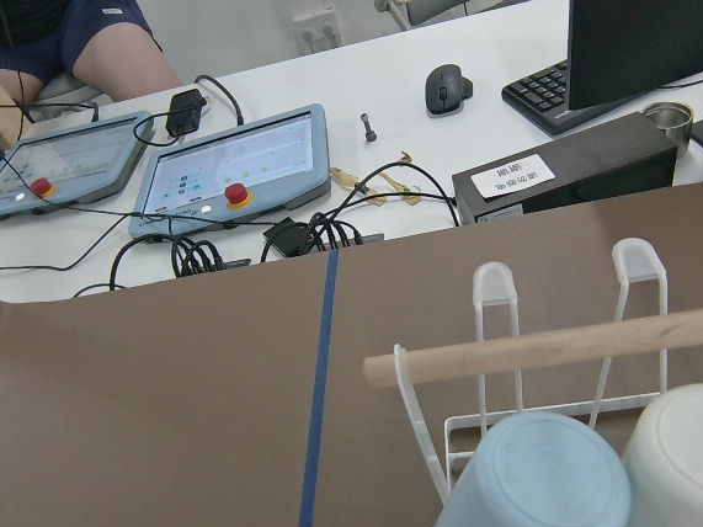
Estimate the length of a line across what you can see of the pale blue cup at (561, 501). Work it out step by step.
Physical size ≈ 6.8 cm
Edge pixels: (448, 501), (630, 501)
Size in the image = 630 - 448 = 182 px
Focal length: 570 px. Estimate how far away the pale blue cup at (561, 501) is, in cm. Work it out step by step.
Distance from the camera = focal length × physical size / size in the image = 570 × 6.8 / 182 = 21.3 cm
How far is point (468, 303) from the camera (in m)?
0.476
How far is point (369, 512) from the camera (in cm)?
37.7
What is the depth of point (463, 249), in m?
0.518
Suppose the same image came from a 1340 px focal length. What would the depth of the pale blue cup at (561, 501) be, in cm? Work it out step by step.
Distance from the camera = focal length × physical size / size in the image = 1340 × 6.8 / 182 = 50.1 cm
